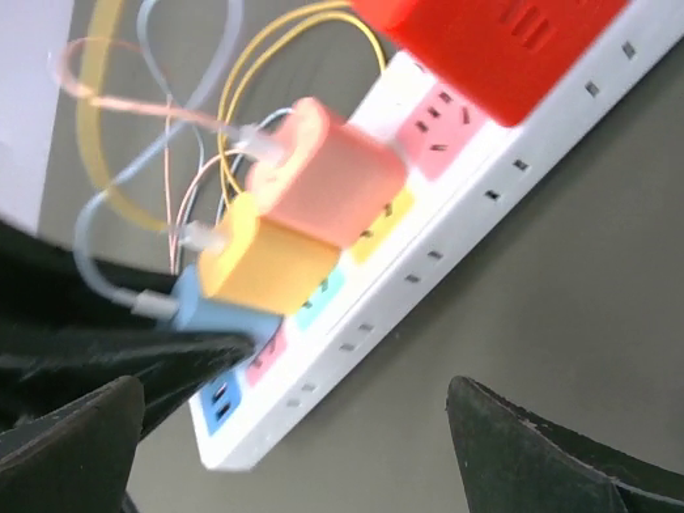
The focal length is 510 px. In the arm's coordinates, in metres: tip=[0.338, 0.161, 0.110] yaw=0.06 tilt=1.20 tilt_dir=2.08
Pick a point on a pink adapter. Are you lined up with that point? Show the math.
Pink adapter: at (338, 177)
Spot straight below the gripper: (466, 387)
Error right in the picture ≈ -0.006 m
Error up in the picture ≈ 0.072 m
Picture right, in the arm's axes = (cos(yaw), sin(yaw)) = (cos(0.06), sin(0.06)) = (0.998, 0.060)
Picture up, in the arm's axes = (-sin(yaw), cos(yaw)) = (-0.060, 0.998)
Move = error right × picture right + error up × picture up = -0.006 × (0.998, 0.060) + 0.072 × (-0.060, 0.998) = (-0.010, 0.071) m
New position = tip + move = (0.338, 0.161) + (-0.010, 0.071) = (0.328, 0.232) m
Distance to move = √((-0.010)² + 0.071²) = 0.072 m
Lined up (within 0.02 m)? 0.072 ≥ 0.02, so no
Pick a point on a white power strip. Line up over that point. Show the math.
White power strip: at (245, 411)
Spot straight below the gripper: (466, 387)
Error right in the picture ≈ -0.083 m
Error up in the picture ≈ -0.011 m
Picture right, in the arm's axes = (cos(yaw), sin(yaw)) = (cos(0.06), sin(0.06)) = (0.998, 0.060)
Picture up, in the arm's axes = (-sin(yaw), cos(yaw)) = (-0.060, 0.998)
Move = error right × picture right + error up × picture up = -0.083 × (0.998, 0.060) + (-0.011) × (-0.060, 0.998) = (-0.082, -0.016) m
New position = tip + move = (0.338, 0.161) + (-0.082, -0.016) = (0.256, 0.145) m
Distance to move = √((-0.082)² + (-0.016)²) = 0.084 m
Already lined up (within 0.02 m)? 0.084 ≥ 0.02, so no
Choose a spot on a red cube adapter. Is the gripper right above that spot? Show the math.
Red cube adapter: at (504, 51)
Spot straight below the gripper: (466, 387)
Error right in the picture ≈ 0.055 m
Error up in the picture ≈ 0.092 m
Picture right, in the arm's axes = (cos(yaw), sin(yaw)) = (cos(0.06), sin(0.06)) = (0.998, 0.060)
Picture up, in the arm's axes = (-sin(yaw), cos(yaw)) = (-0.060, 0.998)
Move = error right × picture right + error up × picture up = 0.055 × (0.998, 0.060) + 0.092 × (-0.060, 0.998) = (0.049, 0.095) m
New position = tip + move = (0.338, 0.161) + (0.049, 0.095) = (0.387, 0.256) m
Distance to move = √(0.049² + 0.095²) = 0.107 m
Lined up (within 0.02 m)? 0.107 ≥ 0.02, so no
